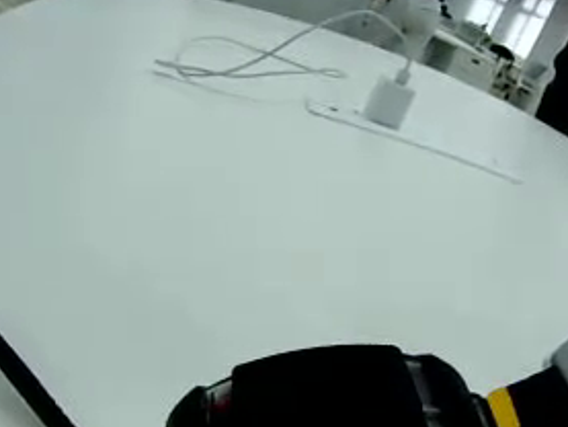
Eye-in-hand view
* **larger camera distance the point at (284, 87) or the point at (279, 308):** the point at (284, 87)
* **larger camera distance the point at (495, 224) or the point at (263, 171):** the point at (495, 224)
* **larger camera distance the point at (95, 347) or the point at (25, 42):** the point at (25, 42)
